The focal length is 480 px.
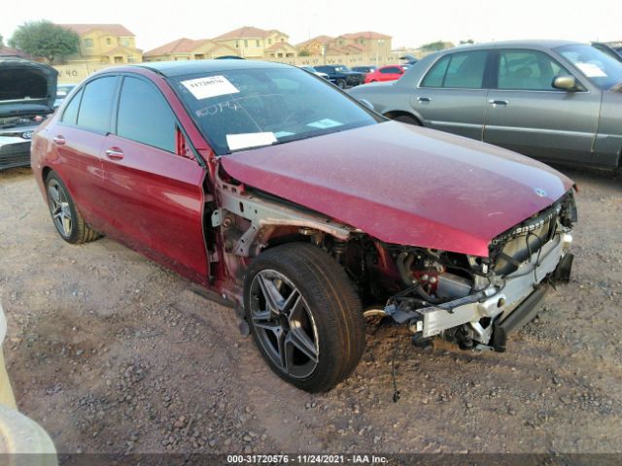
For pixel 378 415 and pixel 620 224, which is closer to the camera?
pixel 378 415

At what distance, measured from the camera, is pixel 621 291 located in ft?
11.1

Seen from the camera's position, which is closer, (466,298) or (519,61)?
(466,298)

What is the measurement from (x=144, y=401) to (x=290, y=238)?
1.17 meters

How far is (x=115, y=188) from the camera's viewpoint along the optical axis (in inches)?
140

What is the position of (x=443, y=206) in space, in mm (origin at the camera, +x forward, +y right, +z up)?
(2186, 600, 121)

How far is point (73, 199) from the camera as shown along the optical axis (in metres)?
4.32

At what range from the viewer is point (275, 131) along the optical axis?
3121 millimetres

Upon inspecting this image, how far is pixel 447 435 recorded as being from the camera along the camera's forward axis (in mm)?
2264

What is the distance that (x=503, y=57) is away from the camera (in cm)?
590

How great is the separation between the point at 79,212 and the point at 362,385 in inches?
123

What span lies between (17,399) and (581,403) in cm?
296

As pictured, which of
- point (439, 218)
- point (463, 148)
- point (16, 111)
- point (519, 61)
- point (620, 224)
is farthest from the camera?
point (16, 111)

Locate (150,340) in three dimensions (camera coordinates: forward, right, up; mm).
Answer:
(3115, -1036, -692)

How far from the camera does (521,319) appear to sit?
2.43 m

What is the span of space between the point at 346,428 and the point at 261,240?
1.09 meters

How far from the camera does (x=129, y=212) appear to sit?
350 cm

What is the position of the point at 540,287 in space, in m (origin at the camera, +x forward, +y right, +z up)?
(2.71, 1.29, -0.31)

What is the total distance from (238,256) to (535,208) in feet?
5.43

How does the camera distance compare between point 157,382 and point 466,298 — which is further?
point 157,382

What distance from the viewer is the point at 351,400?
2502 mm

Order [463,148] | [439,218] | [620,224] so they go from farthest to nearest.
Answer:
[620,224] → [463,148] → [439,218]

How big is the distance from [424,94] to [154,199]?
14.7 ft
